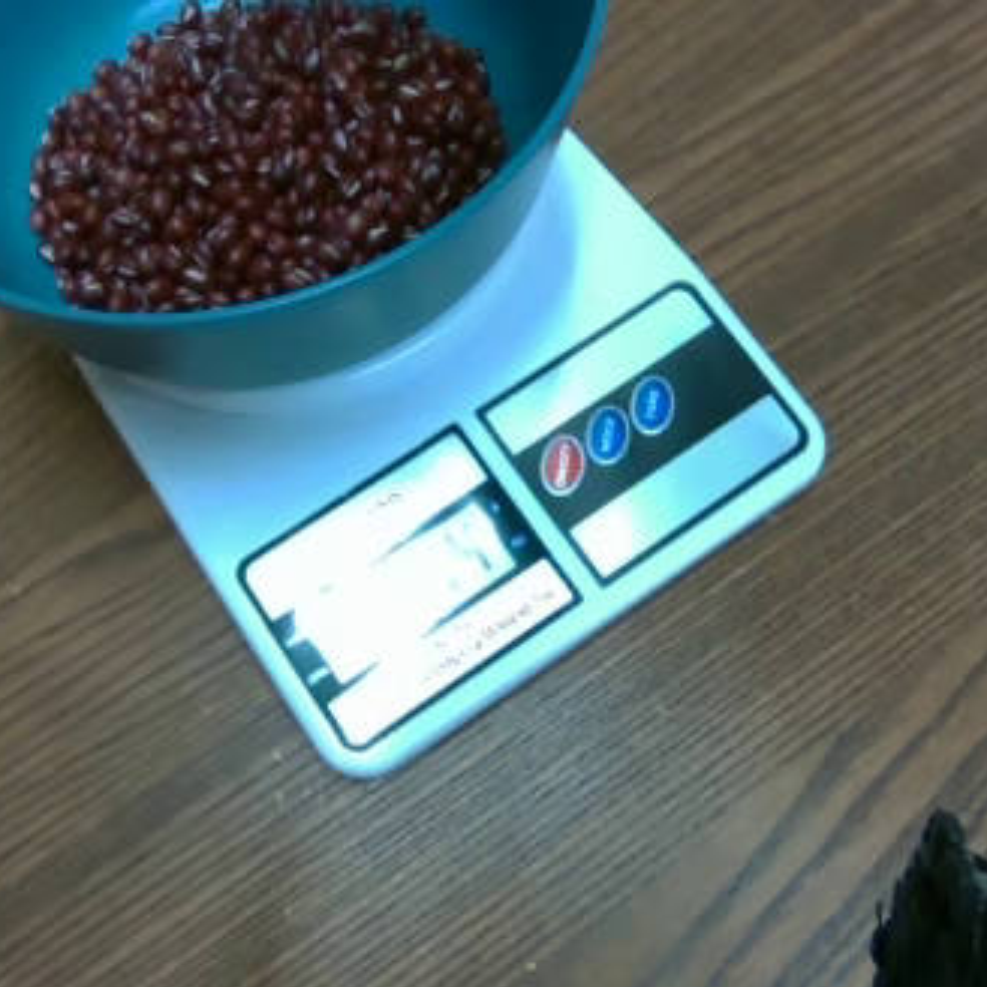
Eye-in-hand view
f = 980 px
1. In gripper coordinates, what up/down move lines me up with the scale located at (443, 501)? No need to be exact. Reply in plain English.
The up/down move of the end effector in its own frame that lines it up with the scale located at (443, 501) is 3 cm down.
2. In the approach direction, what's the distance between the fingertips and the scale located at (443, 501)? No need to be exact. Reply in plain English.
Around 16 cm forward.
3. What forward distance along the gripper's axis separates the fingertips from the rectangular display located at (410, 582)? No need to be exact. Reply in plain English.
14 cm in the pointing direction.
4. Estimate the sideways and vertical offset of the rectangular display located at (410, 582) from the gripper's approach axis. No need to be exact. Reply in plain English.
It's 1 cm left and 4 cm down in the gripper's frame.
